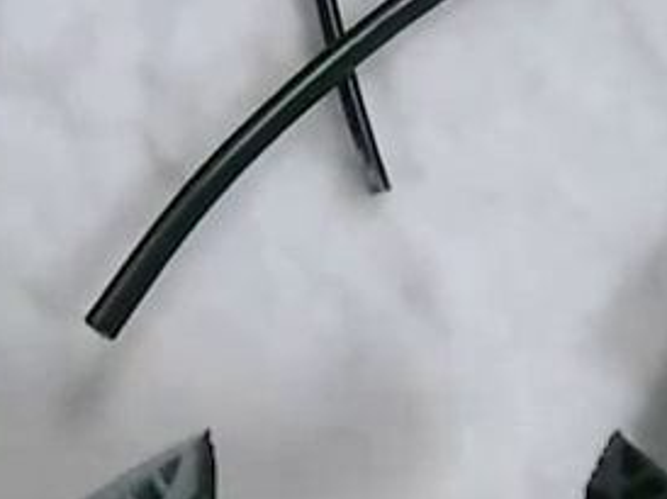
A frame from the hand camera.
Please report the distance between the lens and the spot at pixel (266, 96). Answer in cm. 17 centimeters
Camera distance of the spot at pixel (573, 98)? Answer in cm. 16 centimeters
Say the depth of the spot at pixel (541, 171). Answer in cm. 16 centimeters
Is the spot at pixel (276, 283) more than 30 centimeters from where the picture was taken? No
